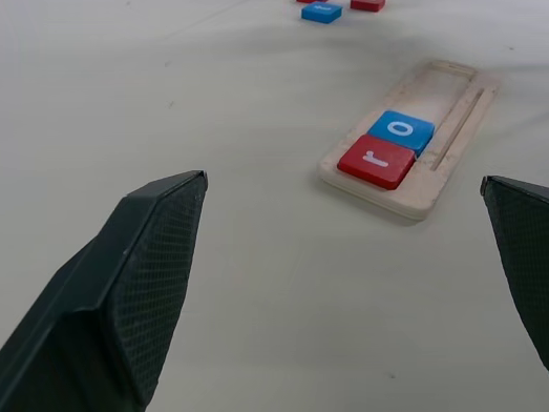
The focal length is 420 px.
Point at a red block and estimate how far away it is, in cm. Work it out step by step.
Location: (375, 160)
Opposite edges: (348, 149), (407, 173)
Apparent size = √((407 − 348)² + (173 − 149)²) = 64 px
Physical size ≈ 3.1 cm
Depth = focal length × physical size ÷ apparent size = 420 × 3.1 ÷ 64 = 20.3 cm
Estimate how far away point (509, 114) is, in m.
0.268
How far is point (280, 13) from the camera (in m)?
0.410
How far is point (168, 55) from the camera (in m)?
0.326
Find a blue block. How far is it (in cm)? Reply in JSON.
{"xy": [398, 128], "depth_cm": 22.7}
